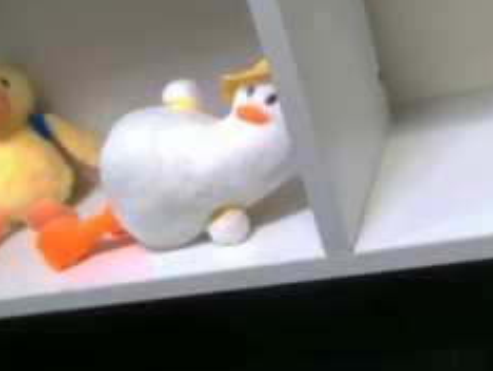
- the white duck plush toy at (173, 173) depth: 353 mm
